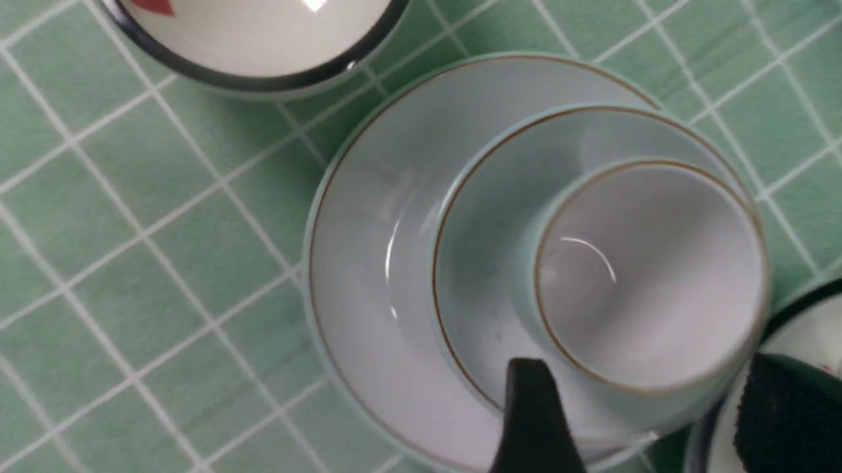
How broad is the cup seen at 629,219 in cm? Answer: 7.3
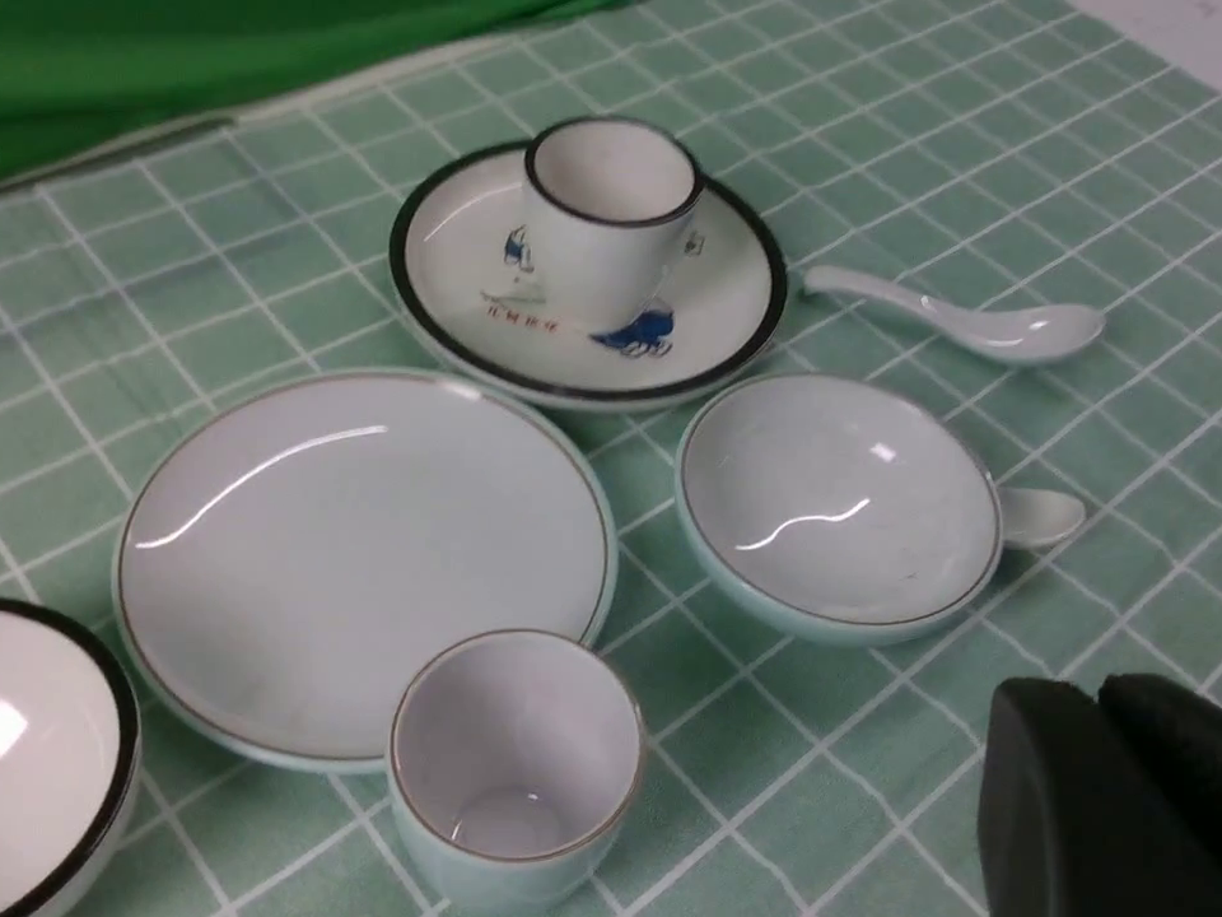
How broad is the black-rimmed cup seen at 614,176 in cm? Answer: 6.9
